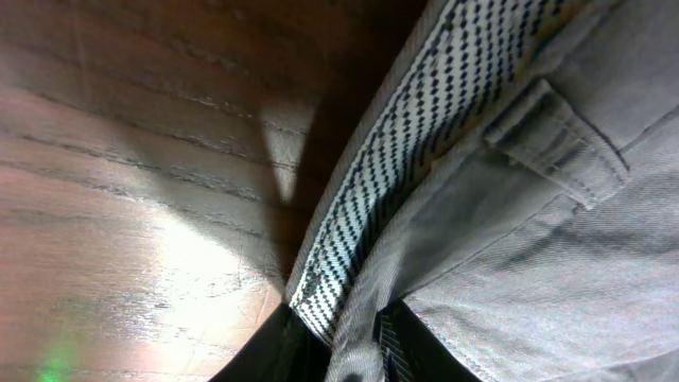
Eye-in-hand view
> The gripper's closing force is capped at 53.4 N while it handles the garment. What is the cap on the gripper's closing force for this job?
The closing force is capped at 53.4 N.
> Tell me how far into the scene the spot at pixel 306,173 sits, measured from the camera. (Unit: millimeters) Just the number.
66
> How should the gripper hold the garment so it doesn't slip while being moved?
Pinch the folded edge firmly through its layers and lift it slowly so the cloth doesn't bunch up or slide out.
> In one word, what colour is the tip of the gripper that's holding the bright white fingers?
Black
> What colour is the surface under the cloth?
Dark brown
